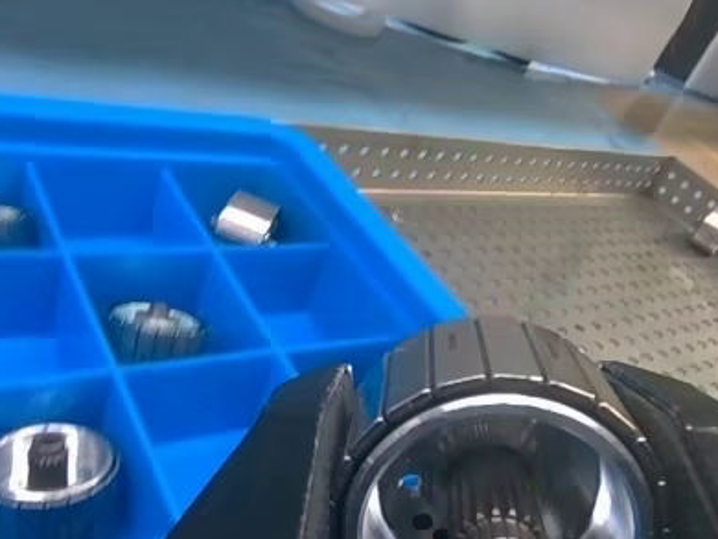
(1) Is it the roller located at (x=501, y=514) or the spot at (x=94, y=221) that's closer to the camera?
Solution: the roller located at (x=501, y=514)
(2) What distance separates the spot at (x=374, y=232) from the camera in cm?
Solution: approx. 28 centimeters
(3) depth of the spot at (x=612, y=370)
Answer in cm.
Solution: approx. 9 centimeters
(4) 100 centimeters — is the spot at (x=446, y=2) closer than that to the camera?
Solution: yes
